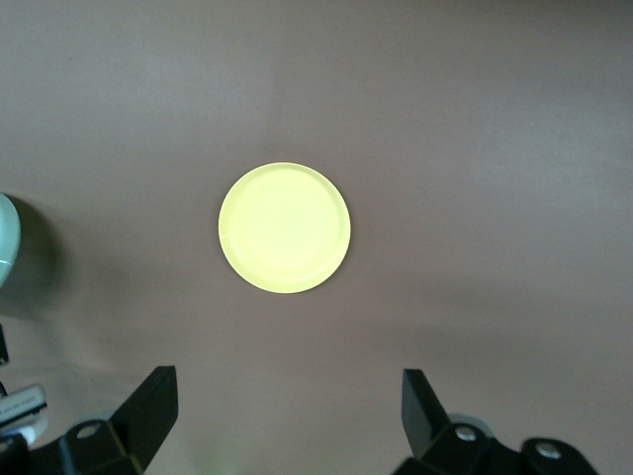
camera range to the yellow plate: 0.550 metres
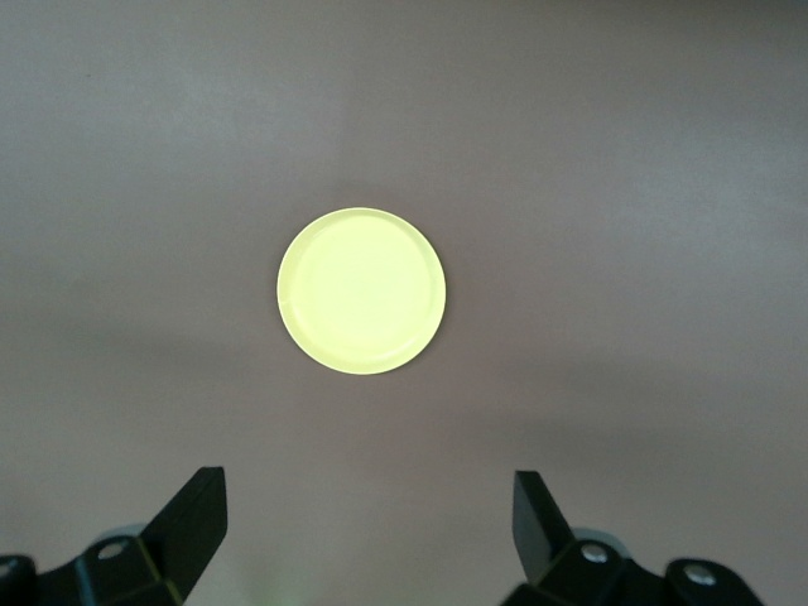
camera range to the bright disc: 0.550 metres
